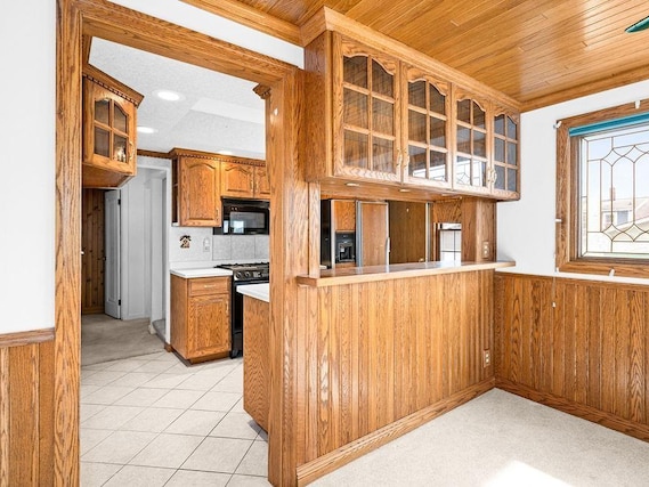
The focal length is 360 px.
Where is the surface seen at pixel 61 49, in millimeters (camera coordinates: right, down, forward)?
(-956, -705, 1346)

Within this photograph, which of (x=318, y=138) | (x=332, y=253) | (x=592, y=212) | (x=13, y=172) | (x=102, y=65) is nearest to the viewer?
(x=13, y=172)

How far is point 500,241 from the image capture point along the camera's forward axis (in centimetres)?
318

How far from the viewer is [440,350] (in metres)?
2.69

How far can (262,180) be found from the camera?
15.4ft

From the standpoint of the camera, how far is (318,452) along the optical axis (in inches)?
79.9

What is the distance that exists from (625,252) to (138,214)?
632 cm

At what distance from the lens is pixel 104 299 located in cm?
655

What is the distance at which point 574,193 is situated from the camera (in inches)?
107

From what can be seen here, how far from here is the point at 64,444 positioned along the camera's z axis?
1.37m

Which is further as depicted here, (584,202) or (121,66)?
(584,202)

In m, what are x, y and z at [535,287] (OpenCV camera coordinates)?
(1.71, 0.36, 2.90)

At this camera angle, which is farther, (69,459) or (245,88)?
(245,88)

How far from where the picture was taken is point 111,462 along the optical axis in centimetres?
218

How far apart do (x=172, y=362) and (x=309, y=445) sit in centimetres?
253

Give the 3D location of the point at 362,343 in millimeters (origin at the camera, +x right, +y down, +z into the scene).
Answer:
(232, 613, 2216)

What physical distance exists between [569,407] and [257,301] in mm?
2445

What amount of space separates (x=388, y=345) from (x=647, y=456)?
5.48 ft

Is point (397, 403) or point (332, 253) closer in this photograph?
point (397, 403)

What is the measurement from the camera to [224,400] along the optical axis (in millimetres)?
3011

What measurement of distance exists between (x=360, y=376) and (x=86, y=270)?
20.0ft

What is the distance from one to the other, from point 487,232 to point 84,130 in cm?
305

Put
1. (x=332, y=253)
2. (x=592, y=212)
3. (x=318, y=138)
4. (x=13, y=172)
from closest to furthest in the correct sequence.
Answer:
(x=13, y=172), (x=318, y=138), (x=592, y=212), (x=332, y=253)
